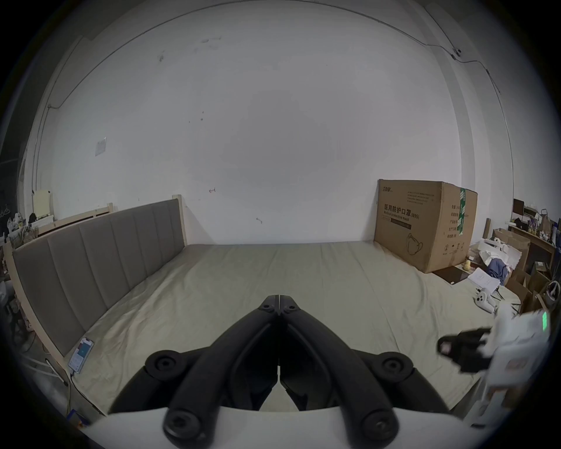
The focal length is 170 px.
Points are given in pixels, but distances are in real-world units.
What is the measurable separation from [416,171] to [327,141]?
0.91 m

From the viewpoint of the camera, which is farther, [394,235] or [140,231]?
[394,235]

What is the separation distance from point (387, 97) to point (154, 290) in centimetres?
207.4

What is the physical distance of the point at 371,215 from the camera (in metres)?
1.22

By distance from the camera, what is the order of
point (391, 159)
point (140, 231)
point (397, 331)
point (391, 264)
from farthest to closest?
point (391, 159), point (391, 264), point (140, 231), point (397, 331)

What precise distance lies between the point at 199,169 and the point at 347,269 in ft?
3.78

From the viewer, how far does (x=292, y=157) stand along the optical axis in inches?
42.68

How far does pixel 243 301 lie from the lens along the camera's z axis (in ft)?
1.85

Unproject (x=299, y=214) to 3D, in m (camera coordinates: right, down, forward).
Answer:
(0.130, -0.076, 1.181)

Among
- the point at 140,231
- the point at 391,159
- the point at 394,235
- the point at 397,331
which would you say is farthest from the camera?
the point at 391,159

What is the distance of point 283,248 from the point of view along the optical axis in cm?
108.8

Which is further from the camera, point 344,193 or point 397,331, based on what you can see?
point 344,193

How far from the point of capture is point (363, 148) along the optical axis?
1.08 metres

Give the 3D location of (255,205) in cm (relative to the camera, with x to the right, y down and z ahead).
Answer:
(-17.9, -13.6, 115.1)

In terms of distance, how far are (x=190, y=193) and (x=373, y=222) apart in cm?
145.1

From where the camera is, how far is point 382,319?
1.398ft

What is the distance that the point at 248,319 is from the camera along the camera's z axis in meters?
0.08

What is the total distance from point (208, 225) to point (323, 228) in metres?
0.86

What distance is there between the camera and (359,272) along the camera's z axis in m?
0.75

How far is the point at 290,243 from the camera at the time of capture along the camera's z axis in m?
1.23

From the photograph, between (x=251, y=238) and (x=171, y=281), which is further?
(x=251, y=238)

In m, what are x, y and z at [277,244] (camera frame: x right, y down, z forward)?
(-0.026, 0.135, 1.182)

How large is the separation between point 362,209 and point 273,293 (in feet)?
3.18
